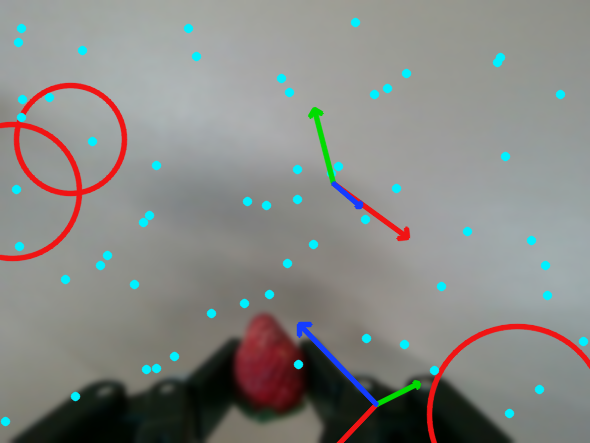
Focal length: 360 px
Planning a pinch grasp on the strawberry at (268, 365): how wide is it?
1.1 inches
